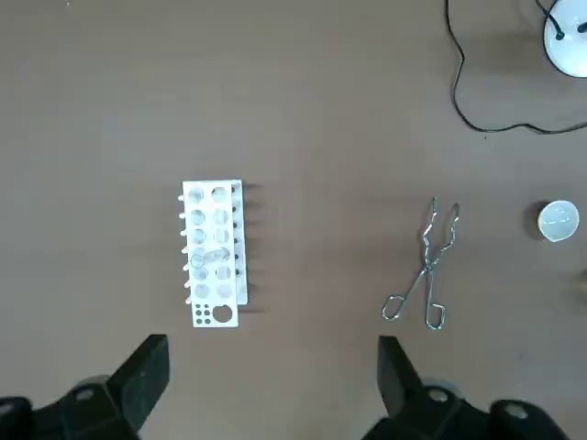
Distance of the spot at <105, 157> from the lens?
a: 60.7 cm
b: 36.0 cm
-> a
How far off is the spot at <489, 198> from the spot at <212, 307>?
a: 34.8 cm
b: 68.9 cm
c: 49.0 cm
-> c
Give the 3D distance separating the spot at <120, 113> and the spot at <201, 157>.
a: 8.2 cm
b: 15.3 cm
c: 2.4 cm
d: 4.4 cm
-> b
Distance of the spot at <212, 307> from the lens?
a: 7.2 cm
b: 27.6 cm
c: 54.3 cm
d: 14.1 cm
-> c
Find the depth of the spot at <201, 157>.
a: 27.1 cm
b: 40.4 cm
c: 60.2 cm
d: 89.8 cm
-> c
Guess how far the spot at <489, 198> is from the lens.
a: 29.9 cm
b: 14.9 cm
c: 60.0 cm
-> c
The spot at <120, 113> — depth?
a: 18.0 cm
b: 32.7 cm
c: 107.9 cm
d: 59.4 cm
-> d
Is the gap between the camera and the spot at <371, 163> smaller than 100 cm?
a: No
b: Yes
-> b
